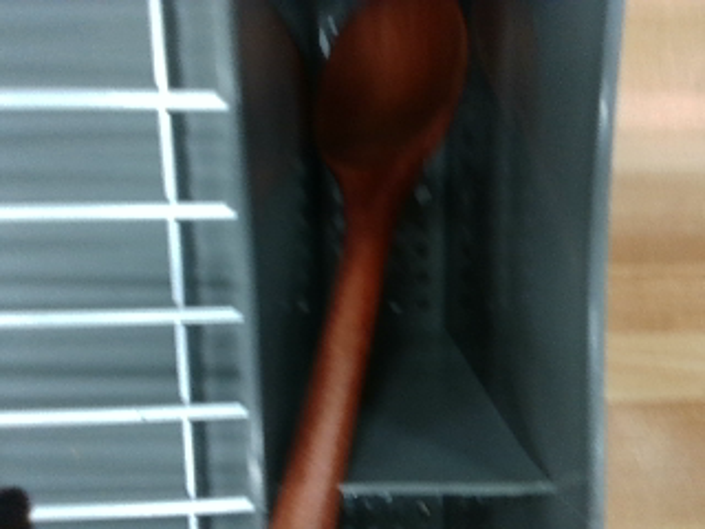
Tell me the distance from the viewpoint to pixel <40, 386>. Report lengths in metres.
0.22 metres

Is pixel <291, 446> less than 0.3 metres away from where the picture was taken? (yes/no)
Yes

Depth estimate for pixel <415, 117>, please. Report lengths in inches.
6 inches

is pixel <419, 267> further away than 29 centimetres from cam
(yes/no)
No

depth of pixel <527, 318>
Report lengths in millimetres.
126 millimetres

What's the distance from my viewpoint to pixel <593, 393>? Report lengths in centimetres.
10 centimetres

